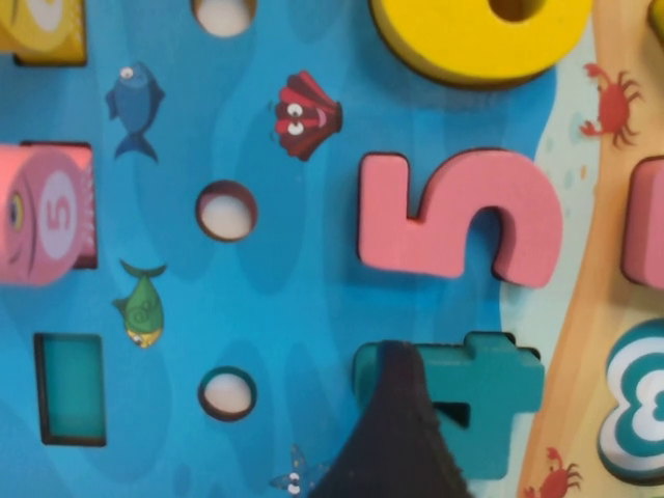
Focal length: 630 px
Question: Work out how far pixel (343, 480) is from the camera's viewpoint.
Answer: about 6.7 cm

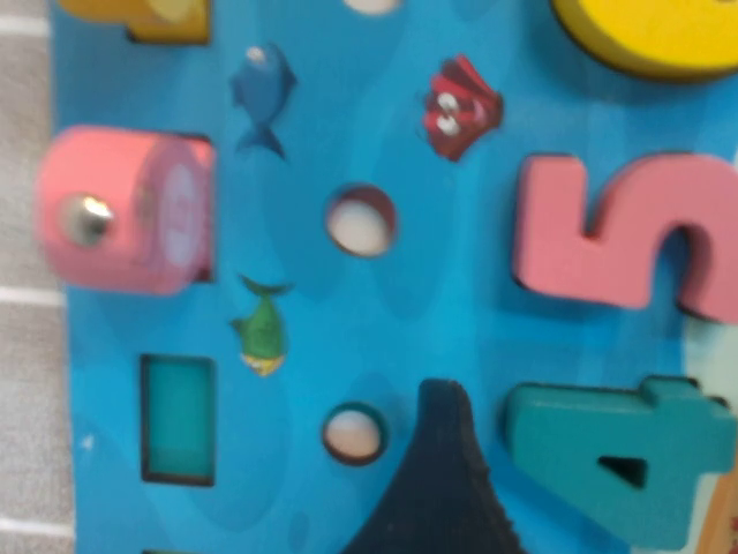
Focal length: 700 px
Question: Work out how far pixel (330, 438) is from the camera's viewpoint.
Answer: about 12.8 cm

